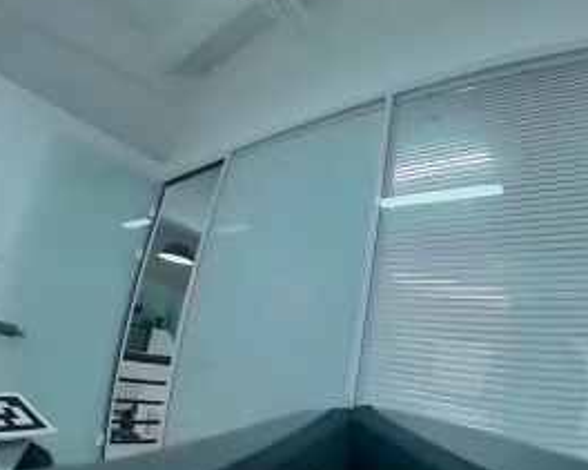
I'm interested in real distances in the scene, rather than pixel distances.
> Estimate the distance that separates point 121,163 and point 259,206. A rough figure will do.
~1.4 m
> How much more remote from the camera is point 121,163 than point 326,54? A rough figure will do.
~0.6 m
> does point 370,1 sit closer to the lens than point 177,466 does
no
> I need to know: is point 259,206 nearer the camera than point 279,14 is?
yes
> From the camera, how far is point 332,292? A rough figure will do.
~1.2 m
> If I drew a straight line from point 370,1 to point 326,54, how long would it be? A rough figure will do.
~0.4 m
